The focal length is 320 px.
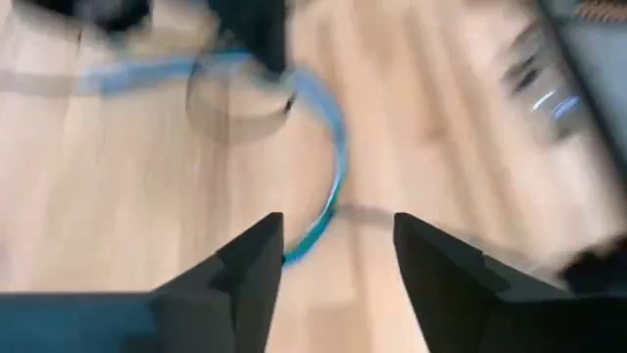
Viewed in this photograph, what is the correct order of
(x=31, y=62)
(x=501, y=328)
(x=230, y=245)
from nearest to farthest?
(x=501, y=328), (x=230, y=245), (x=31, y=62)

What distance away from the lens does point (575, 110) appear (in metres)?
0.365

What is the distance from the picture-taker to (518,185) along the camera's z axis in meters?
0.317

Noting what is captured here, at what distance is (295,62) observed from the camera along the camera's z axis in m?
0.317

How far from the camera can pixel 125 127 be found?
255 mm

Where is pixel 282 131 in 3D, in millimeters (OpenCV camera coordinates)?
(-26, -39, 285)

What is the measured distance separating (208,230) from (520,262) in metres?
0.275

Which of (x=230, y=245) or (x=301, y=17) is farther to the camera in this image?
(x=301, y=17)

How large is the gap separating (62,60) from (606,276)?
0.499 metres

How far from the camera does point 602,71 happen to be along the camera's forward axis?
381 mm

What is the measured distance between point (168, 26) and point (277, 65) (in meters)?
0.230

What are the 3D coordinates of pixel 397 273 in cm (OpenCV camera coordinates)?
(7.0, 8.0, 25.8)

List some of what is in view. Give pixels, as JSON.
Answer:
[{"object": "pale blue cables", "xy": [341, 148]}]

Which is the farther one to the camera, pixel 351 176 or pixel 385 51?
pixel 385 51

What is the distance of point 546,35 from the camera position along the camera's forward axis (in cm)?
40.8

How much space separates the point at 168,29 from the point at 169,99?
79mm

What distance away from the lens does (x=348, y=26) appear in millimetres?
351

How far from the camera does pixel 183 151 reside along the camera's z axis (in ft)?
0.848
